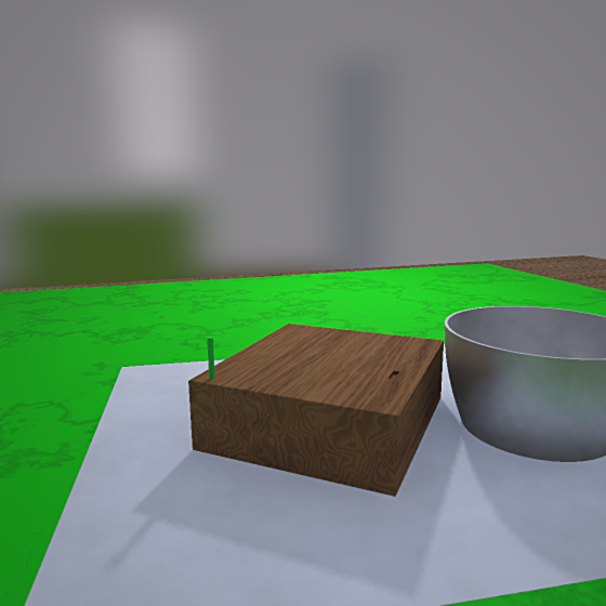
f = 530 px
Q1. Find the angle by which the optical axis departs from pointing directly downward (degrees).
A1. 77

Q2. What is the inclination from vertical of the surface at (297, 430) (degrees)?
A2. 0

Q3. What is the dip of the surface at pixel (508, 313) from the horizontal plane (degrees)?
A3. 88

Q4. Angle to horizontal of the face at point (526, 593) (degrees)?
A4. 3

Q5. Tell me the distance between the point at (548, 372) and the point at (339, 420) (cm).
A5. 16.7

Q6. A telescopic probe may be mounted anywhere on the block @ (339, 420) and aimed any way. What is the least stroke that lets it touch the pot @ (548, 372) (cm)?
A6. 0.8

